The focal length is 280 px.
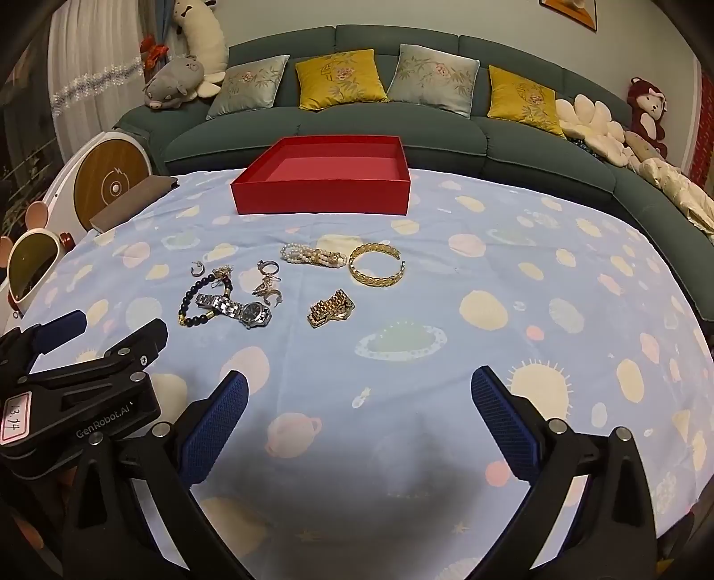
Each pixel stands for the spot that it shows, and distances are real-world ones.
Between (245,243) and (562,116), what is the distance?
1625 millimetres

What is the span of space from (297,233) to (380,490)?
0.277 m

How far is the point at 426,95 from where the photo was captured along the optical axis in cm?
103.0

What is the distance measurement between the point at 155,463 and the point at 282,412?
13.4 centimetres

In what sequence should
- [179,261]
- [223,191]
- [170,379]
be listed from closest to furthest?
[170,379] < [179,261] < [223,191]

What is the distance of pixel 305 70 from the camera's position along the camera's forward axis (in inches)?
41.45

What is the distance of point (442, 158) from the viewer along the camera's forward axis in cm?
87.7

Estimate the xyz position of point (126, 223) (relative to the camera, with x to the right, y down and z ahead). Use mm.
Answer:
(-413, -118, 353)

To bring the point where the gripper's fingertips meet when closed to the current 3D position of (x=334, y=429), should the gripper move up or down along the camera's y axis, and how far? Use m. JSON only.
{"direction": "down", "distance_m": 0.057}

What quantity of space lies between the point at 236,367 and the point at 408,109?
1142 millimetres

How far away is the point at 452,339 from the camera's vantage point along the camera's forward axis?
0.216m

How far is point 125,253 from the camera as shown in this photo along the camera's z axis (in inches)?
11.63

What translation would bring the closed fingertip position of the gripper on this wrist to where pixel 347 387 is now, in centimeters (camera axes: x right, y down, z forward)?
(-0.8, 3.3, 5.9)

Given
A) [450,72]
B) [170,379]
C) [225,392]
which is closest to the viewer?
[225,392]

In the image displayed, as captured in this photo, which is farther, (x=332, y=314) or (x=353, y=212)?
(x=353, y=212)

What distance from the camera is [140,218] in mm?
358

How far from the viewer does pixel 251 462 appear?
5.72 inches

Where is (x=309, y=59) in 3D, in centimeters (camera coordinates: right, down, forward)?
(-26.6, -126.9, 110.2)

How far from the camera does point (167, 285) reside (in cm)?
26.1

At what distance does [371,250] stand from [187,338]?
0.687 ft

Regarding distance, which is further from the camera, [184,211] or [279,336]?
[184,211]

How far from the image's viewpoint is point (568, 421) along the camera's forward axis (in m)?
0.151

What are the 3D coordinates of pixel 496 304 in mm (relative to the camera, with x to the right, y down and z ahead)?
(134, 15, 241)

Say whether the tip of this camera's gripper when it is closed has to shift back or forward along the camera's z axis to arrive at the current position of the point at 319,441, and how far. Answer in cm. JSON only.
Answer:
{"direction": "forward", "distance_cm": 3.0}

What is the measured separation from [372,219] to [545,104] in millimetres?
1380

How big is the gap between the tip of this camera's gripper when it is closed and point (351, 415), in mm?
66
